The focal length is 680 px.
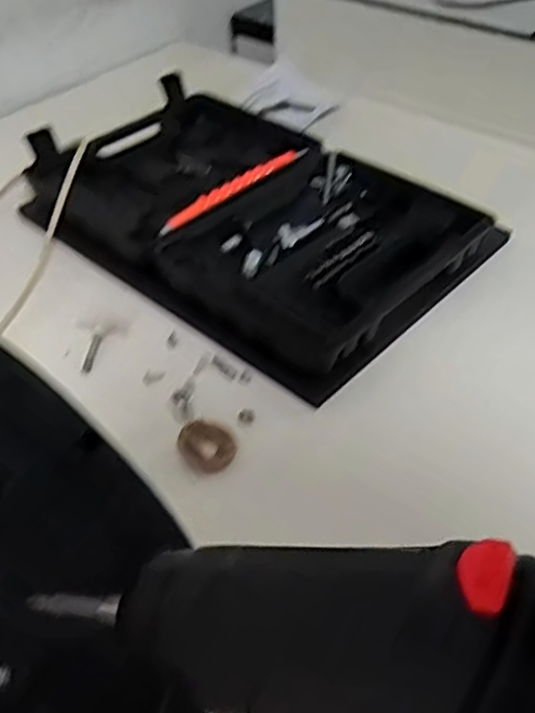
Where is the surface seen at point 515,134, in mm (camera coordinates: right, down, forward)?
(246, -220, 672)

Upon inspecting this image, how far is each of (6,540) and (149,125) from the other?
0.499 metres

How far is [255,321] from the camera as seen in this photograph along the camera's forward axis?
1.511ft

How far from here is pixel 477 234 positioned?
514 mm

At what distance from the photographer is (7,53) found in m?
0.757

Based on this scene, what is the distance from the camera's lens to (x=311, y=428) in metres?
0.422

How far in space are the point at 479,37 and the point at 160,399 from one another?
1.560 ft

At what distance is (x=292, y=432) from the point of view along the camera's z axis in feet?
1.374

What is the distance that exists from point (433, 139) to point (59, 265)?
0.423m

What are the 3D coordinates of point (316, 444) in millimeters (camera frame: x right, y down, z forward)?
(30, 54, 412)

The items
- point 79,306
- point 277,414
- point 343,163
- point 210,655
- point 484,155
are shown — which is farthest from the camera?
point 484,155

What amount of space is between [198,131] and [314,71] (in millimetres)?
193

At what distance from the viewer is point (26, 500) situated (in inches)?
9.62

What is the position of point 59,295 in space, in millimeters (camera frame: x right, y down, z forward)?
(-157, -46, 518)

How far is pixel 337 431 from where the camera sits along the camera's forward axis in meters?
0.425

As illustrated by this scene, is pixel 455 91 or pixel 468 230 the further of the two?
pixel 455 91

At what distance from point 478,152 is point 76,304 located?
1.452 feet

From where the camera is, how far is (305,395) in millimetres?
433

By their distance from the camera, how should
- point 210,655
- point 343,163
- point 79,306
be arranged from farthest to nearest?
point 343,163, point 79,306, point 210,655

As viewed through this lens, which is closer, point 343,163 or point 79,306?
point 79,306

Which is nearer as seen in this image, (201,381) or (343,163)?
(201,381)

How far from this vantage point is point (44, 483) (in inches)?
9.90

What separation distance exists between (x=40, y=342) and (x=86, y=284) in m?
0.067
